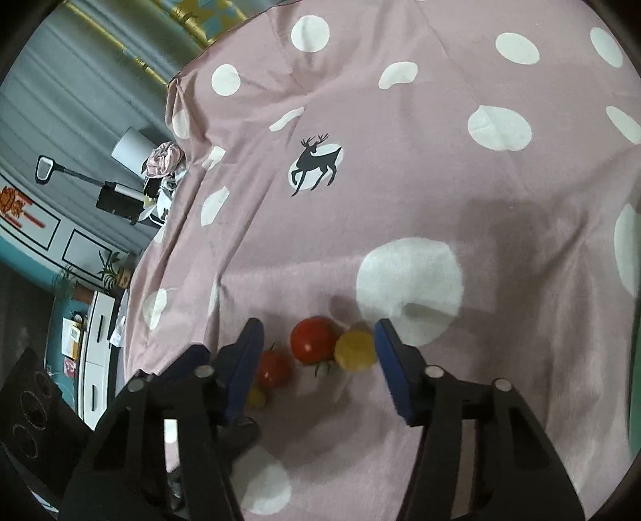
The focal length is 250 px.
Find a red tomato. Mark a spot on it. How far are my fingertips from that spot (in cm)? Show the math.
Where the fingertips would meet: pixel (323, 328), depth ≈ 12.9 cm
Red tomato: pixel (312, 339), depth ≈ 14.9 cm
Forward = object depth − fingertip depth = 14.9 − 12.9 = 2.0 cm
Right of the fingertips ≈ -0.7 cm
Down from the fingertips ≈ 1.2 cm
Distance = √(forward² + right² + down²) = √(2.0² + (-0.7)² + 1.2²) = 2.4 cm
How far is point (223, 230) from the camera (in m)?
0.29
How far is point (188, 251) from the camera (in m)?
0.32
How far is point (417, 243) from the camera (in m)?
0.13
